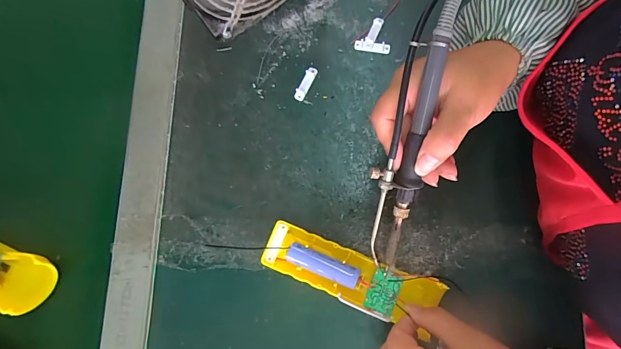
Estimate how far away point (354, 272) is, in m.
0.295
